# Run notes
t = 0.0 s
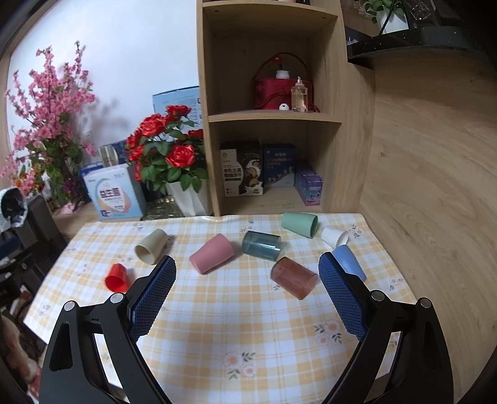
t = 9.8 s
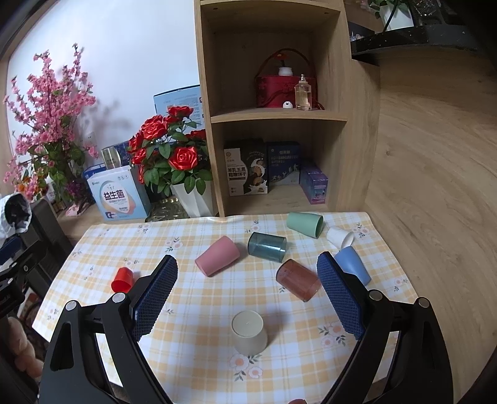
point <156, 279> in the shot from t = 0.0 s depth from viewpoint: 8.6 centimetres
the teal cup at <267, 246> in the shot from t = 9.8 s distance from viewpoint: 49.0 centimetres
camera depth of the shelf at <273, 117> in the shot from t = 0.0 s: 50.5 centimetres
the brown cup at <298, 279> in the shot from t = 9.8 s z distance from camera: 38.8 centimetres
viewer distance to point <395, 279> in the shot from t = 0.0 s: 38.8 centimetres
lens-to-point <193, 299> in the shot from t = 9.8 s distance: 42.0 centimetres
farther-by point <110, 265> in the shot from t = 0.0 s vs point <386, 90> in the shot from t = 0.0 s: 10.0 centimetres
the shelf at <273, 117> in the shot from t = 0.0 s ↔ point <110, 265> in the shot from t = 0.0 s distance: 67.9 centimetres
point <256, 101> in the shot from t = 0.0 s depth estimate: 69.5 centimetres
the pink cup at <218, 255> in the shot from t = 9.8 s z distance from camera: 47.4 centimetres
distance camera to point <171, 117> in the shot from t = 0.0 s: 52.0 centimetres
